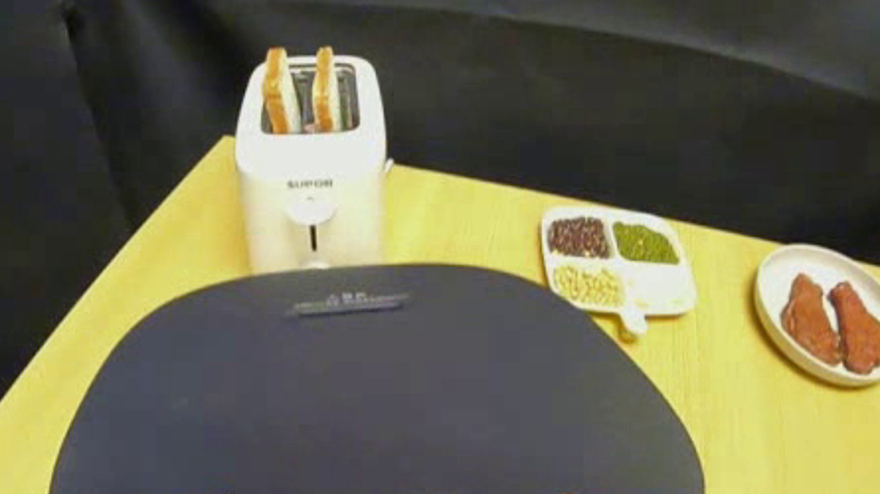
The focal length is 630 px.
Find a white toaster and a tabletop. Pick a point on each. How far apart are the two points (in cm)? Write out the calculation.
White toaster: pixel (311, 184), depth ~ 44.1 cm
Tabletop: pixel (839, 451), depth ~ 41.5 cm
Difference in the image plane ~ 48.6 cm
Depth difference = 44.1 - 41.5 = 2.6 cm
Total distance = sqrt(difference in the image plane**2 + depth difference**2) = sqrt(48.6**2 + 2.6**2) = 48.7 cm
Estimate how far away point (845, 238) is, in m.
0.730
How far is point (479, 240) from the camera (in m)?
0.607
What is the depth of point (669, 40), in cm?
63.3
